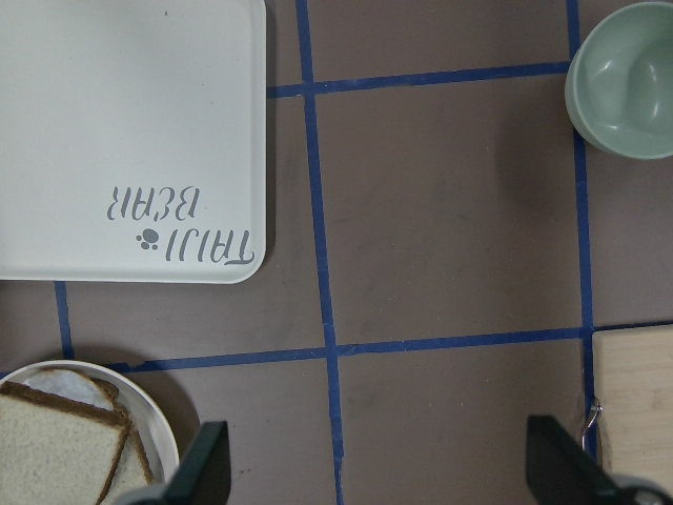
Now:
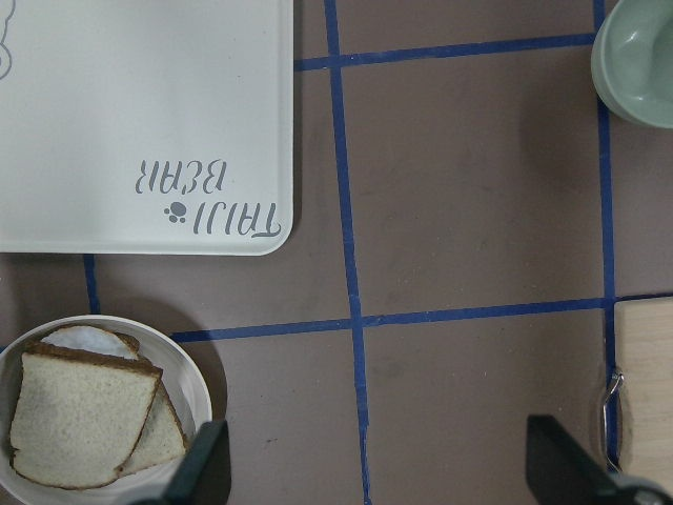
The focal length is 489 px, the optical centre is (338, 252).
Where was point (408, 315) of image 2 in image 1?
[383, 344]
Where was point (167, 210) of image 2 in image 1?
[139, 237]
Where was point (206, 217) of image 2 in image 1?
[179, 244]
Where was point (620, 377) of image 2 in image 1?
[599, 408]
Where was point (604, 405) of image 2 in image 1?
[582, 437]
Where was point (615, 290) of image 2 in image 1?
[593, 320]
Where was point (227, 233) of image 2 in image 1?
[200, 260]
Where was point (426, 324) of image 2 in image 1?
[401, 353]
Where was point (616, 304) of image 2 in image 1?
[594, 334]
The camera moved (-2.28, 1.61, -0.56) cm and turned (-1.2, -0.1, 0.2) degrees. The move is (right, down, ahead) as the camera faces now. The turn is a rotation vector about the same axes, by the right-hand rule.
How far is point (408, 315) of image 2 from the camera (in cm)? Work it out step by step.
Same point in image 1: (383, 344)
Lens distortion: small
Without the rotation = (383, 344) rotated by (1.2, 0.1, -0.2) degrees = (384, 333)
Shift in x = 384 - 408 = -24 px
Pixels from centre = 384 - 338 = 46 px
Depth = (focal length * move right - pixels from centre * move ahead) / shift = (489 * (-2.28) - 46 * (-0.56)) / (-24) = (-1114.92 - (-25.76)) / (-24) = -1089.16 / (-24) = 45.4 cm
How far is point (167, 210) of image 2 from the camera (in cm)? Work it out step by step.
Same point in image 1: (139, 237)
Lens distortion: small
Without the rotation = (139, 237) rotated by (1.2, 0.1, -0.2) degrees = (140, 227)
Shift in x = 140 - 167 = -27 px
Pixels from centre = 140 - 338 = -198 px
Depth = (focal length * move right - pixels from centre * move ahead) / shift = (489 * (-2.28) - (-198) * (-0.56)) / (-27) = (-1114.92 - 110.88) / (-27) = -1225.8 / (-27) = 45.4 cm
